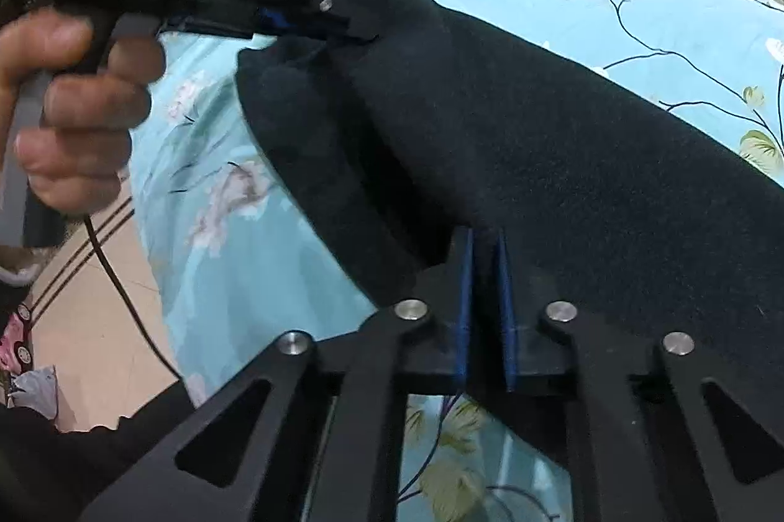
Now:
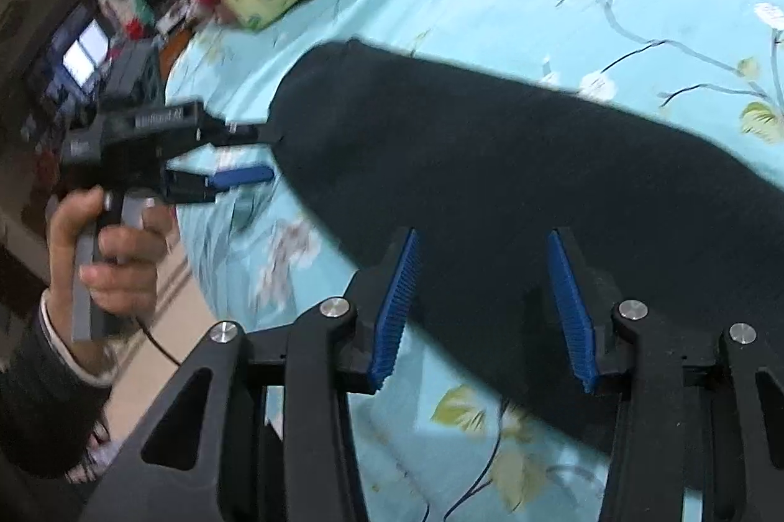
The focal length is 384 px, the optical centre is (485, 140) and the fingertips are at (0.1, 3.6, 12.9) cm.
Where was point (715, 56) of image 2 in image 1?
[721, 77]
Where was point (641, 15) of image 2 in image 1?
[651, 23]
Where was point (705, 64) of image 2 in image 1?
[710, 83]
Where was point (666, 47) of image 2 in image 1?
[673, 58]
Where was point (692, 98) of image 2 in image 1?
[694, 112]
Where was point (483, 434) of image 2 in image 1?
[418, 437]
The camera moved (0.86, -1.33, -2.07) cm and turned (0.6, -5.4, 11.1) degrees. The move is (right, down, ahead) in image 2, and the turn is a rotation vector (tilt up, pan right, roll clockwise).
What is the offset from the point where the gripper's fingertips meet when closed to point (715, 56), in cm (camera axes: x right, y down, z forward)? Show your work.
Same point in image 1: (721, 77)
Lens distortion: significant, but it mostly cancels in the depth
With the camera's turn undone = (721, 77) rotated by (-0.6, 5.4, -11.1) degrees = (755, 27)
Disparity in x = 755 - 715 = 40 px
Pixels from centre = 755 - 485 = 270 px
Depth = (focal length * move right - pixels from centre * move ahead) / disparity = (384 * 0.86 - 270 * (-2.07)) / 40 = (330.24 - (-558.9)) / 40 = 889.14 / 40 = 22.2 cm
Right of the camera ~ 15.7 cm
Down from the camera ~ -5.8 cm
Offset = (right, down, depth) - fingertips = (15.7, -5.8, 22.2) - (0.1, 3.6, 12.9) = (15.6, -9.4, 9.3) cm
Between the fingers? no
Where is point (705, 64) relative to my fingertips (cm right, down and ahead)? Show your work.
Same point in image 1: (710, 83)
Lens distortion: significant, but it mostly cancels in the depth
With the camera's turn undone = (710, 83) rotated by (-0.6, 5.4, -11.1) degrees = (745, 35)
Disparity in x = 745 - 705 = 40 px
Pixels from centre = 745 - 485 = 260 px
Depth = (focal length * move right - pixels from centre * move ahead) / disparity = (384 * 0.86 - 260 * (-2.07)) / 40 = (330.24 - (-538.2)) / 40 = 868.44 / 40 = 21.7 cm
Right of the camera ~ 14.4 cm
Down from the camera ~ -5.0 cm
Offset = (right, down, depth) - fingertips = (14.4, -5.0, 21.7) - (0.1, 3.6, 12.9) = (14.3, -8.6, 8.8) cm
Between the fingers? no
